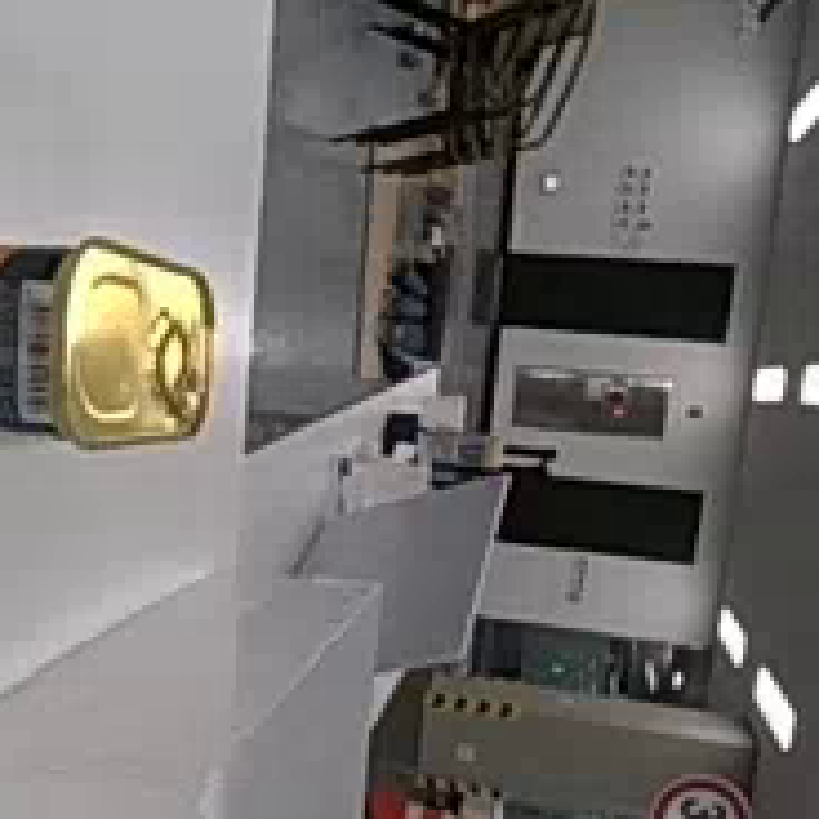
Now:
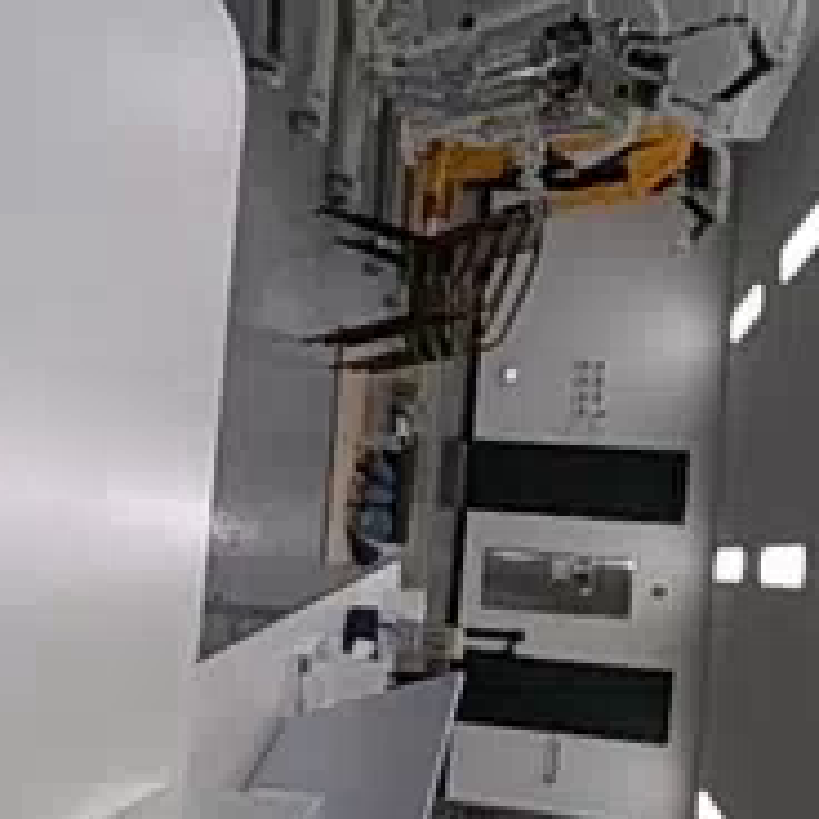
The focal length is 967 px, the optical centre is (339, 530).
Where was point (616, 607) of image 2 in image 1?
[650, 428]
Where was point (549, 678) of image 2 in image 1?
[579, 498]
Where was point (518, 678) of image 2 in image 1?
[548, 498]
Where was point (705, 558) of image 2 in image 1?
[745, 377]
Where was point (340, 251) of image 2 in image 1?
[375, 38]
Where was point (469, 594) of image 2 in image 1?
[500, 412]
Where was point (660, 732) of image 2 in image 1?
[687, 551]
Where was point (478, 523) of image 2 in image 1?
[511, 340]
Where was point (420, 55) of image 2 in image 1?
out of view
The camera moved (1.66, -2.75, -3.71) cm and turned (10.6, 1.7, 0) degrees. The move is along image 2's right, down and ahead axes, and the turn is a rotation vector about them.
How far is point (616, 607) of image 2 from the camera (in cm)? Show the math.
Same point in image 1: (650, 428)
Lens distortion: small
With the camera's turn undone = (650, 428) rotated by (-10.6, -1.7, 0) degrees = (618, 608)
Disparity in x = 618 - 616 = 2 px, too small to triangulate
Depth: about 981.5 cm
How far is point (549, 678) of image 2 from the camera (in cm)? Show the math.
Same point in image 1: (579, 498)
Lens distortion: small
With the camera's turn undone = (579, 498) rotated by (-10.6, -1.7, 0) degrees = (551, 678)
Disparity in x = 551 - 549 = 2 px, too small to triangulate
Depth: about 997.3 cm
